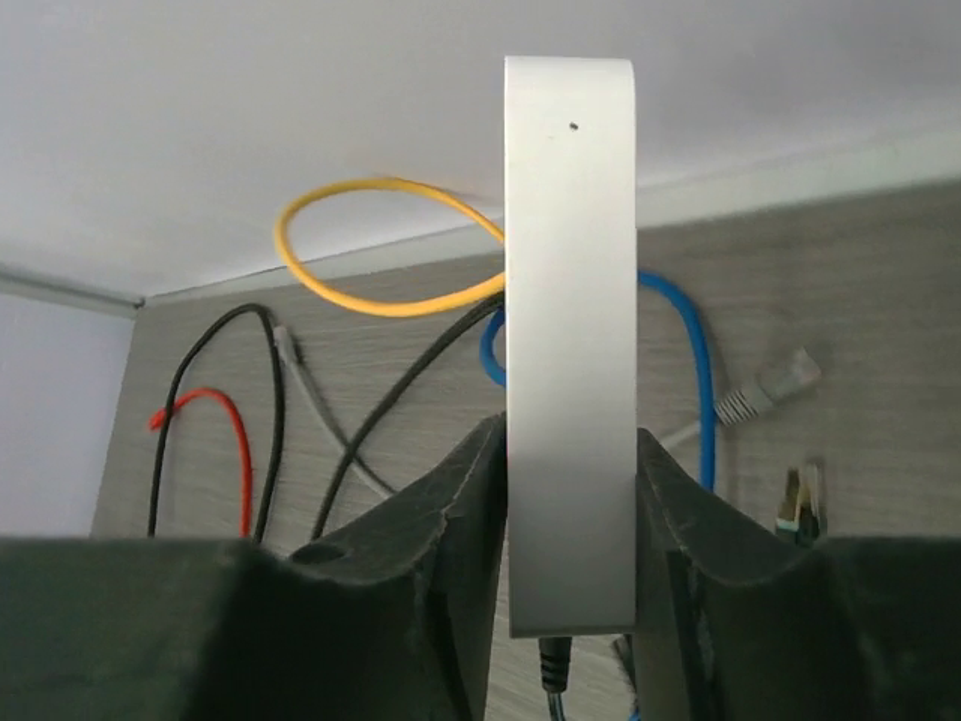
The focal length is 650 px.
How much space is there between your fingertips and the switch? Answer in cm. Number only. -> 4.4
